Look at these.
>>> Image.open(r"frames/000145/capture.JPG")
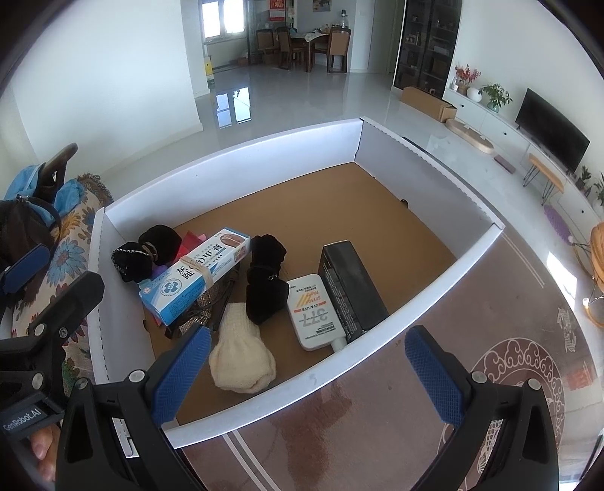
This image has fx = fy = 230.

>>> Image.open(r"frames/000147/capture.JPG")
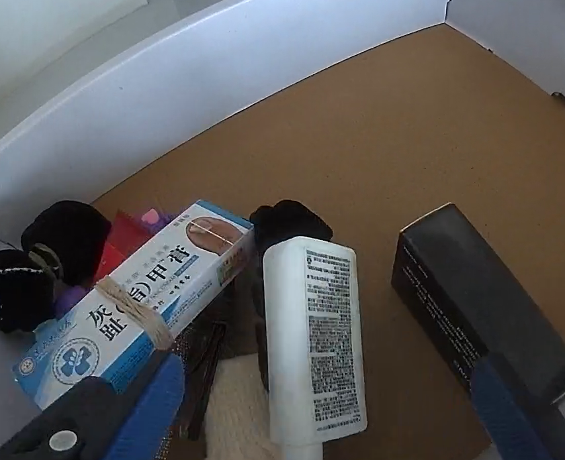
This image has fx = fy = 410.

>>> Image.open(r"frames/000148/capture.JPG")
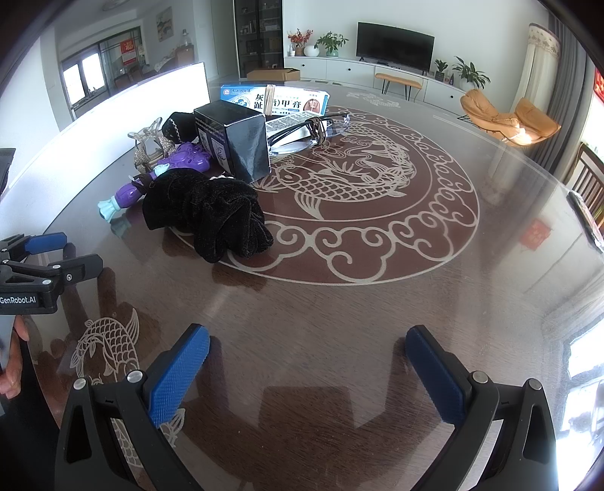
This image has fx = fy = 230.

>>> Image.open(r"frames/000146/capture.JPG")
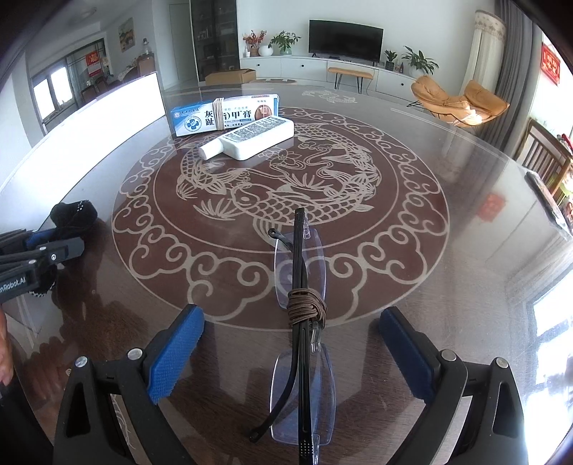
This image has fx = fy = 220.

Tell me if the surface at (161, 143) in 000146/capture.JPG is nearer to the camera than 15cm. No.
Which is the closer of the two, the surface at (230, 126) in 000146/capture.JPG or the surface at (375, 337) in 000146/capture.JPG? surface at (375, 337) in 000146/capture.JPG
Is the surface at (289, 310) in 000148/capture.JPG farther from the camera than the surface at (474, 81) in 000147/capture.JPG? No.
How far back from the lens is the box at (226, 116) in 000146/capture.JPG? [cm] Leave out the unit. 23.9
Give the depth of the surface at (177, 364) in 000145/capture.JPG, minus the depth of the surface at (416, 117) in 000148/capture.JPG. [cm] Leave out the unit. -25.0
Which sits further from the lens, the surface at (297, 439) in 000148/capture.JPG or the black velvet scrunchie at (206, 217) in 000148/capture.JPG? black velvet scrunchie at (206, 217) in 000148/capture.JPG
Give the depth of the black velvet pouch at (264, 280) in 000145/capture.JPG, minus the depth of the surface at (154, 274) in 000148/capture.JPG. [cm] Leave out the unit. 12.6
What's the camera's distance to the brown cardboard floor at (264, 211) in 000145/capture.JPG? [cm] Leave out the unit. 36.4
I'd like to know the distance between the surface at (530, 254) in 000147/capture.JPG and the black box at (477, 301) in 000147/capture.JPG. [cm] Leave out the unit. 9.4
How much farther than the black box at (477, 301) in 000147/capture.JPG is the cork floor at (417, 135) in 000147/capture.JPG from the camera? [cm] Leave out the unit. 12.4
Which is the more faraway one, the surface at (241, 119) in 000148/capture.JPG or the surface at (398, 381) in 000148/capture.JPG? surface at (241, 119) in 000148/capture.JPG
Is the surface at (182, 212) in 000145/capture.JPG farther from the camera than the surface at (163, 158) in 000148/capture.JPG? Yes.
